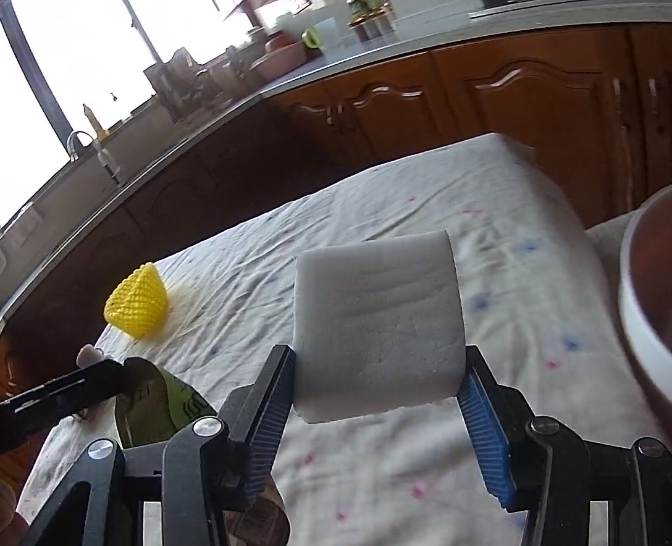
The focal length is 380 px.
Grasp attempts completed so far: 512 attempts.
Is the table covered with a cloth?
Yes, it is.
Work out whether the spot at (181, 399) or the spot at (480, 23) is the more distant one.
I'd go with the spot at (480, 23).
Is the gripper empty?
No, it is not.
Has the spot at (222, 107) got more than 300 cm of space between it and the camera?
No.
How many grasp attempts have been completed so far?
A total of 512 grasp attempts have been completed so far.
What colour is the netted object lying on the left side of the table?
Bright yellow.
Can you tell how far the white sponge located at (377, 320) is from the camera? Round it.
Roughly 12 cm from the viewpoint.
